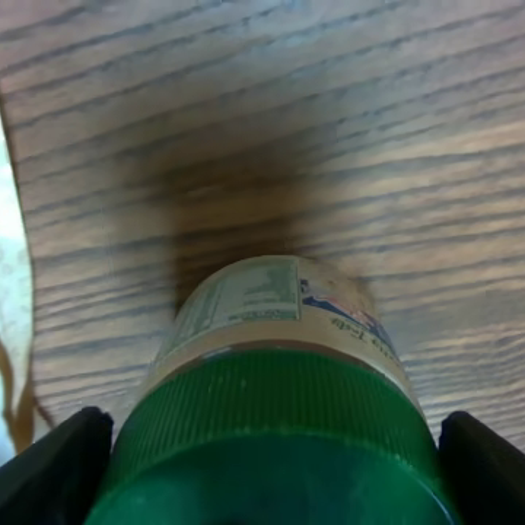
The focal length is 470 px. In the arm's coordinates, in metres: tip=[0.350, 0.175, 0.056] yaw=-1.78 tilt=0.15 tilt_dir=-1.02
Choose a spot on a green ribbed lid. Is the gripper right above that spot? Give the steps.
Green ribbed lid: at (277, 436)
Where the gripper would land: (267, 308)
Error right in the image: about -0.003 m
Error up in the image: about 0.016 m, after correcting for the viewing angle (in raw pixels, the point is below the landing spot)
Image right, in the arm's axes = (cos(yaw), sin(yaw)) = (cos(-1.78), sin(-1.78)) = (-0.208, -0.978)
Image up, in the arm's axes = (-sin(yaw), cos(yaw)) = (0.978, -0.208)
Move = error right * image right + error up * image up = -0.003 * (-0.208, -0.978) + 0.016 * (0.978, -0.208) = (0.016, 0.000) m
Goal = tip + move = (0.350, 0.175) + (0.016, 0.000) = (0.366, 0.175) m
Distance to move = sqrt(0.016^2 + 0.000^2) = 0.016 m
Lined up (within 0.02 m)? 0.016 < 0.02, so yes
